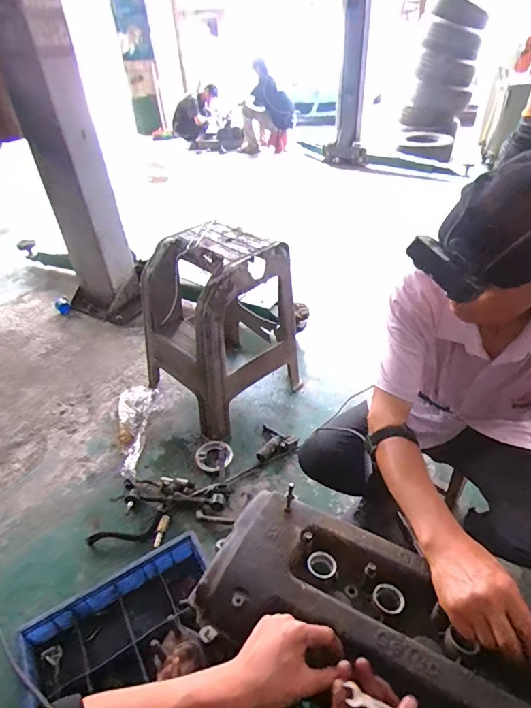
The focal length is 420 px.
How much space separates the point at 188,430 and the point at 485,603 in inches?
46.73

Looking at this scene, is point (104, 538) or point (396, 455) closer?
point (396, 455)

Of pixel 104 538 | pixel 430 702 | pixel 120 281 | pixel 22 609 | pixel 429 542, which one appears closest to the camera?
pixel 430 702

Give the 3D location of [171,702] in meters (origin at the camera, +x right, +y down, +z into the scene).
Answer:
(-0.085, 0.318, 0.382)

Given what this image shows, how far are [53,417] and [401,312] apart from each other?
1.26m

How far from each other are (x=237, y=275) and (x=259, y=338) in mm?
662

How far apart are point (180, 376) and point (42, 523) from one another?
591mm

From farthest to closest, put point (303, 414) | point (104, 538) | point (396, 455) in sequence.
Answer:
point (303, 414) → point (104, 538) → point (396, 455)

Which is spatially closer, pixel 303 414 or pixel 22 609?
pixel 22 609

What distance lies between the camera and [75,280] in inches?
80.75

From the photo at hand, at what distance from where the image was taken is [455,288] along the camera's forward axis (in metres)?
0.50

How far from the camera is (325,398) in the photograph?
62.96 inches

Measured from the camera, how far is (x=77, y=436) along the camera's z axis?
1431 millimetres

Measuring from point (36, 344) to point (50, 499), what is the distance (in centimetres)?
73.7

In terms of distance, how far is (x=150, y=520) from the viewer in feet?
3.95

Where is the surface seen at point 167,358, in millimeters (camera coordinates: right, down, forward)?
(-343, 15, 1461)

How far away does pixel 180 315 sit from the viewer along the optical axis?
1.45m

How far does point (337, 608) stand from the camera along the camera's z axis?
48.8 centimetres

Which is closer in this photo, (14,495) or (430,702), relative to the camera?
(430,702)

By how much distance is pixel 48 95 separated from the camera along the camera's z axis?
1335 mm

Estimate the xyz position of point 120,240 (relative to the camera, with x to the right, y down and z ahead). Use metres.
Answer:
(-0.657, -0.515, 1.903)

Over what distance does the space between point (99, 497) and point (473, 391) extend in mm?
1056

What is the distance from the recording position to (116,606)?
3.407 feet
